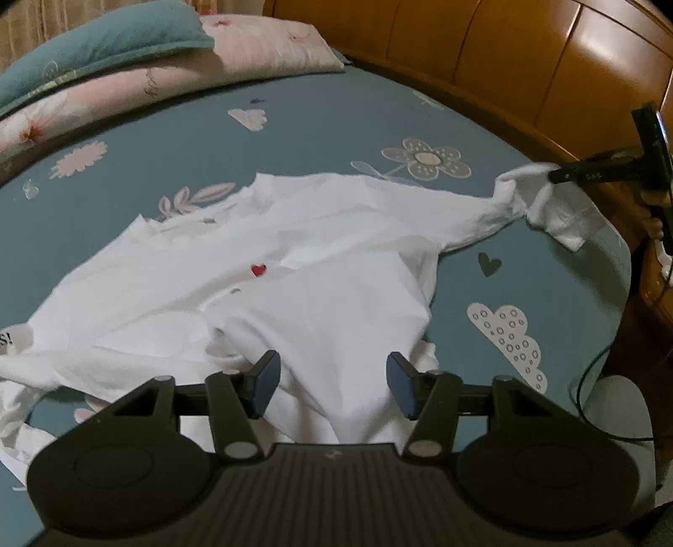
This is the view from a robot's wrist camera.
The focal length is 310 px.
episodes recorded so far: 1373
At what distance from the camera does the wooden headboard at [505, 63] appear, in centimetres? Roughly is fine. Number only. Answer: 53
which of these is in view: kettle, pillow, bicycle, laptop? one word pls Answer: Pillow
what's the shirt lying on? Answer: It's spread out on a bed with a patterned sheet.
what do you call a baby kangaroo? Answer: A baby kangaroo is called a joey.
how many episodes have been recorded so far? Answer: 1373 episodes
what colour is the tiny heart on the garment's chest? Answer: The tiny heart is red.
